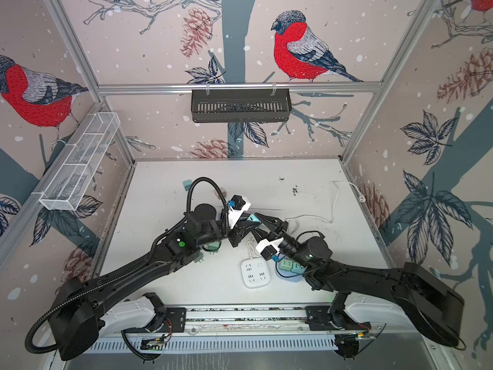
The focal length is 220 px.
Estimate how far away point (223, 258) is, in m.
0.886
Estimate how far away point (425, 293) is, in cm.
46.9
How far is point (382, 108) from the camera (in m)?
0.992
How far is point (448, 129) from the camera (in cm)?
64.9
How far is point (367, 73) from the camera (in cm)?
91.1
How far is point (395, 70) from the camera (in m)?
0.871
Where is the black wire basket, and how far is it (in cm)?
(209, 105), 95.5 cm
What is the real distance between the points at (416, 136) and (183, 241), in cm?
84.3
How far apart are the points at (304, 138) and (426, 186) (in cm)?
57.0
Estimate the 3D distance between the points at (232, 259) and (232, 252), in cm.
2.6
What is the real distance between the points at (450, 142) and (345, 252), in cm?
50.4
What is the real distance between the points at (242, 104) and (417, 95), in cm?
65.3
